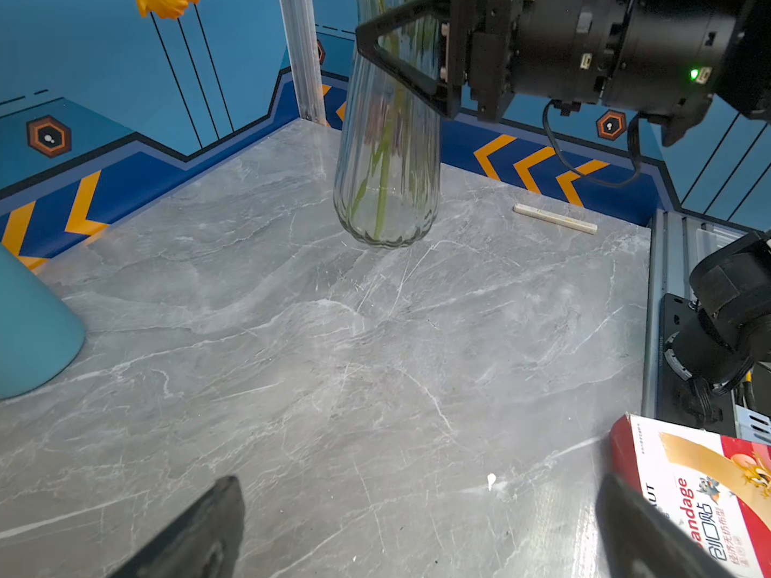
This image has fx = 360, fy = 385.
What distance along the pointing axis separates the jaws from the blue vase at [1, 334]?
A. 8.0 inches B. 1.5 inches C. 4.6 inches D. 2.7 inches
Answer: A.
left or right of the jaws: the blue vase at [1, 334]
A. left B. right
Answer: A.
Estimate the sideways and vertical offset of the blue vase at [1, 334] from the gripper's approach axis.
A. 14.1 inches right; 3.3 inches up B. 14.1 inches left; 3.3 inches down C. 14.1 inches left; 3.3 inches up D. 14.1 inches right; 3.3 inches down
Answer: B.
